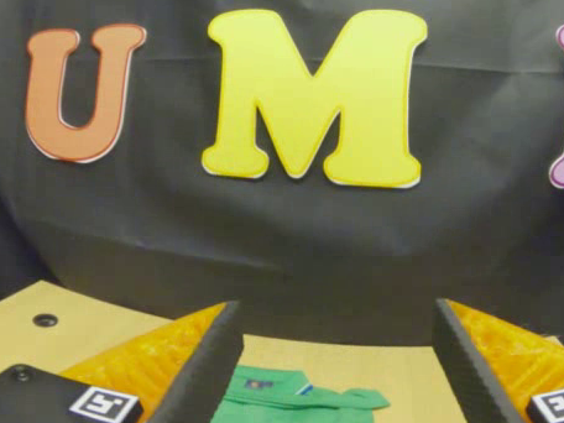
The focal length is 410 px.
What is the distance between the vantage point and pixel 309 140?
1.990 ft

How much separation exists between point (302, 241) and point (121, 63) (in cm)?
48.1

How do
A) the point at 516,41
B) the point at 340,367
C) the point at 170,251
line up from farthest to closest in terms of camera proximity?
the point at 170,251
the point at 340,367
the point at 516,41

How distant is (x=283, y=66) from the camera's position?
0.600m

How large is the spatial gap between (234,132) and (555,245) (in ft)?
1.922

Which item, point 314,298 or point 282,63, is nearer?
point 282,63

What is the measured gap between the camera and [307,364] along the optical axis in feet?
2.123

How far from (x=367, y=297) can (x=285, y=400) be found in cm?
24.2

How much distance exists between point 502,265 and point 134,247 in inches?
25.67

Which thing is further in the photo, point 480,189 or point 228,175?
point 228,175

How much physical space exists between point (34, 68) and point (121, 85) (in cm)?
26.5

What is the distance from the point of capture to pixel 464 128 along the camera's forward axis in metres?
0.546

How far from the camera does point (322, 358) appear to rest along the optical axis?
0.665 metres

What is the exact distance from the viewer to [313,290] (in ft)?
2.191

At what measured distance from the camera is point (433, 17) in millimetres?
530

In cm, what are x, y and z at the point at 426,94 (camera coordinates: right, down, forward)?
(22.1, -20.0, 55.3)

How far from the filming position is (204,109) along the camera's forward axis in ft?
2.111

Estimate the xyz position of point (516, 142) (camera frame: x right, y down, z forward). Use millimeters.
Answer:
(359, -108, 524)

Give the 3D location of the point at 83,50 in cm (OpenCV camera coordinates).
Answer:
(-40.6, -33.3, 65.2)

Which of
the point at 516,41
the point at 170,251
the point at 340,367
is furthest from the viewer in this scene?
the point at 170,251

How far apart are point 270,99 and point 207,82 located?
12.1 centimetres

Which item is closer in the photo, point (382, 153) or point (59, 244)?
point (382, 153)

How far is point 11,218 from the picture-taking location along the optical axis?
78.1 cm
